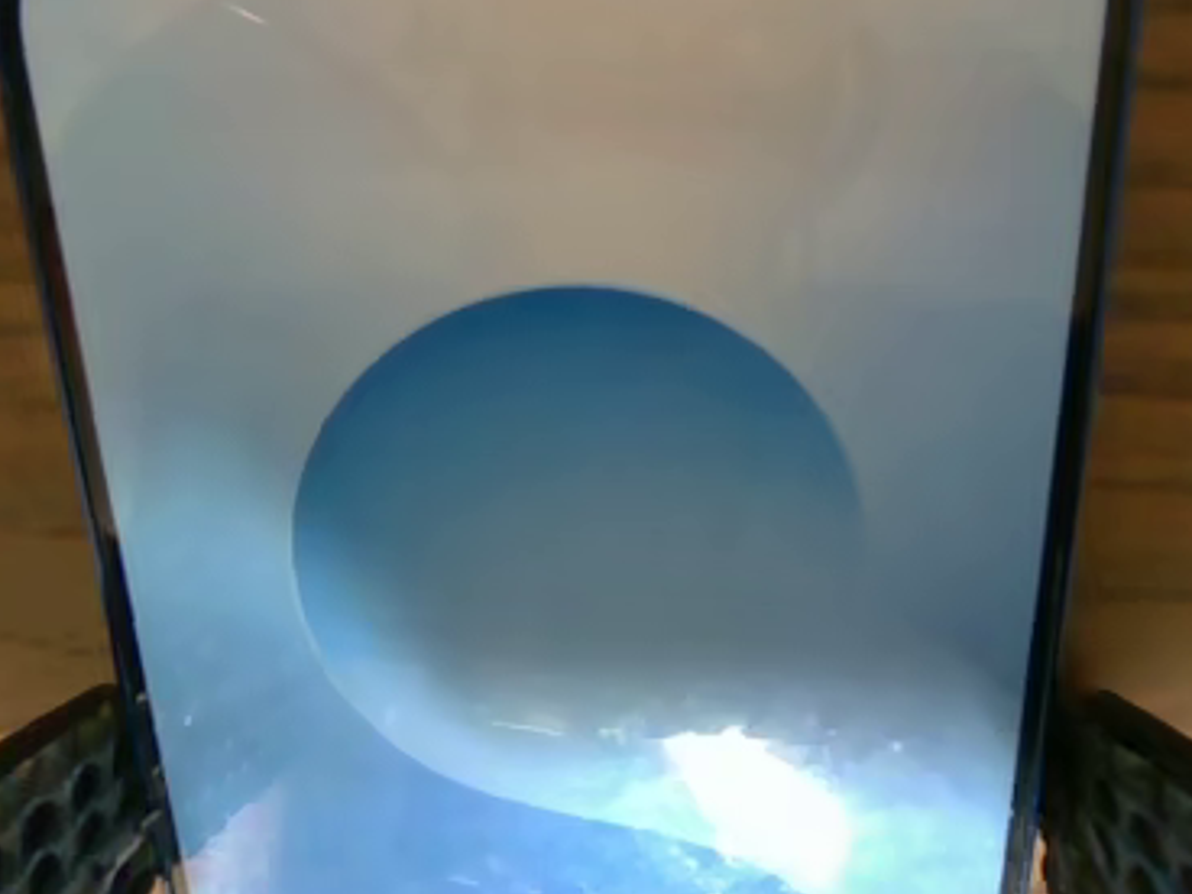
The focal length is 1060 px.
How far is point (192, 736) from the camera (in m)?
0.09
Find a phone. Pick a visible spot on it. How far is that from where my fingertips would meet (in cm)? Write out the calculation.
Where the fingertips would meet: at (578, 749), depth ≈ 9.5 cm
Phone: at (565, 280), depth ≈ 7.3 cm
Ahead = object depth − fingertip depth = 7.3 − 9.5 = -2.2 cm
Right of the fingertips ≈ -0.1 cm
Down from the fingertips ≈ -4.0 cm
Distance = √(ahead² + right² + down²) = √((-2.2)² + (-0.1)² + (-4.0)²) = 4.6 cm
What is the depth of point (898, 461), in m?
0.08
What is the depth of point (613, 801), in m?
0.09
